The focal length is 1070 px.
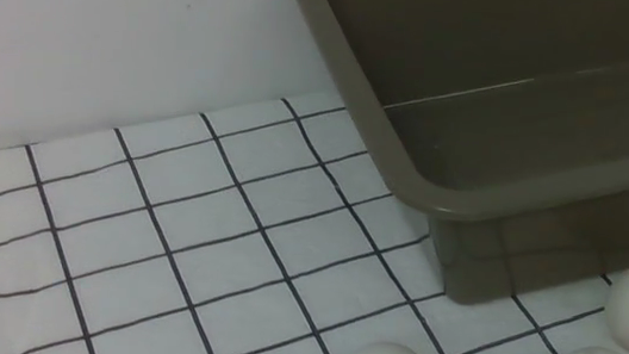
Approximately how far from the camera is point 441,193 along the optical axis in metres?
0.431

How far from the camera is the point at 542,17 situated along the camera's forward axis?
0.633 m

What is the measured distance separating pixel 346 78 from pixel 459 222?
4.16 inches

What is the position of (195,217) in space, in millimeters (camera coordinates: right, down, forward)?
(-61, 21, 565)

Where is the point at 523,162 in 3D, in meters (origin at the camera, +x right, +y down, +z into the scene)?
(0.116, -0.008, 0.591)

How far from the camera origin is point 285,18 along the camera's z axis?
619mm

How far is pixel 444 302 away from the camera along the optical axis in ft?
1.671

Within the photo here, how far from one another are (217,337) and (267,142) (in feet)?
0.488

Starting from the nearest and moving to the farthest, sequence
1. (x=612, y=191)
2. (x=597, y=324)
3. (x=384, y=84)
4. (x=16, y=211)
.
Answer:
(x=612, y=191) < (x=597, y=324) < (x=16, y=211) < (x=384, y=84)

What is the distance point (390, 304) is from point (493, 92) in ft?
0.625

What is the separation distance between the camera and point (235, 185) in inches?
22.96

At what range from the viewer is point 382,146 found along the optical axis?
45.8 cm

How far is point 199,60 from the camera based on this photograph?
2.034 feet

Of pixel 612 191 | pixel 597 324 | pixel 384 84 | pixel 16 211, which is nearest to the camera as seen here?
pixel 612 191

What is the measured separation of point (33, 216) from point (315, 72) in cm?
18.2

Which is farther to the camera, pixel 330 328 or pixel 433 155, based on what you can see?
pixel 433 155

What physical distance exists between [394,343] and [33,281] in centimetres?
18.9

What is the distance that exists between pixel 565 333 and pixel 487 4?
0.216 m

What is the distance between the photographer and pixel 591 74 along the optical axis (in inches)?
25.85

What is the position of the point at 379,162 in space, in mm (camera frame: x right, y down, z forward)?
(27, -6, 451)

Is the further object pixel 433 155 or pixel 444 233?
pixel 433 155

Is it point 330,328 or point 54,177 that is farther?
point 54,177

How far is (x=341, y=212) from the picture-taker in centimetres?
56.3
